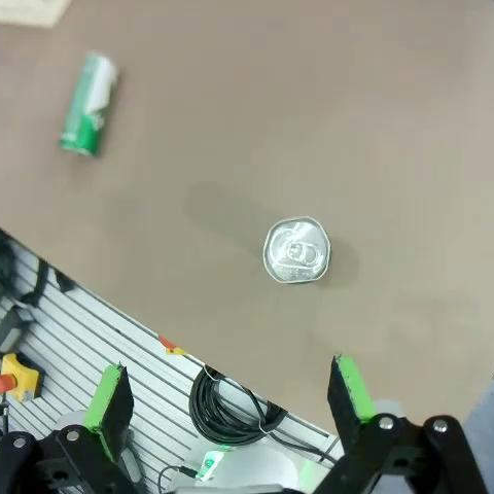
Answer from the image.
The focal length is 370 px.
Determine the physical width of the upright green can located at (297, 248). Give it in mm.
Approximately 49 millimeters.
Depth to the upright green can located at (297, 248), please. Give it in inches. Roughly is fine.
Its depth is about 10 inches.
